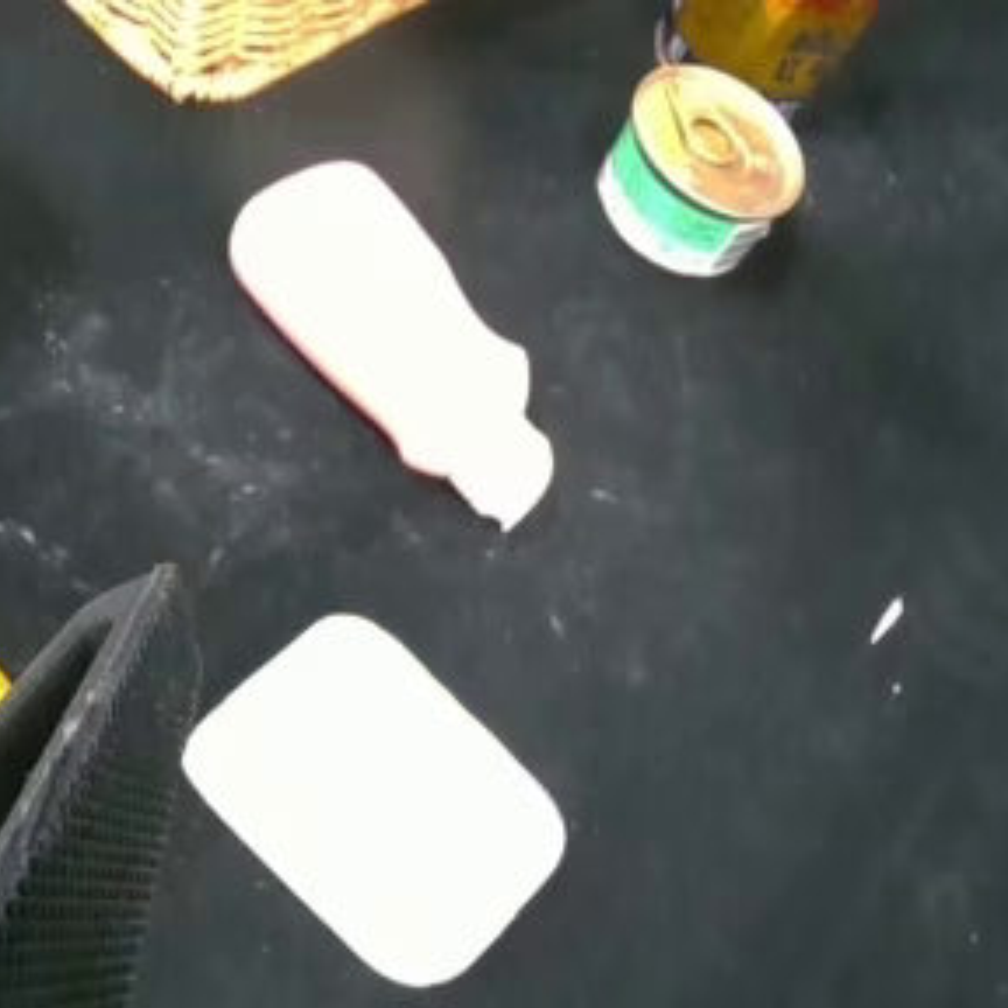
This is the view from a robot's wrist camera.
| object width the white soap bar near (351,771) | 88 mm. |
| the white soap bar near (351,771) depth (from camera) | 279 mm. |
